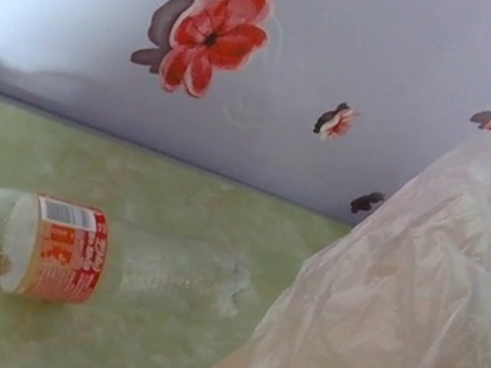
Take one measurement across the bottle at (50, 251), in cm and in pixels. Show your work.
Actual size ≈ 5.9 cm
Opposite edges: (42, 297), (60, 199)
Size in the image = sqrt((60 - 42)^2 + (297 - 199)^2) = 100 px
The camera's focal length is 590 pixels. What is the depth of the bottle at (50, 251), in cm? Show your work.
Depth = focal length * actual size / size in the image = 590 * 5.9 / 100 = 34.8 cm
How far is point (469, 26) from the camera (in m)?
0.48
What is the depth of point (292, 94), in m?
0.52
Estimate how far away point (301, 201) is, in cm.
65.0
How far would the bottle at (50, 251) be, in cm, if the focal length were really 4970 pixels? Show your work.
Depth = focal length * actual size / size in the image = 4970 * 5.9 / 100 = 293.2 cm
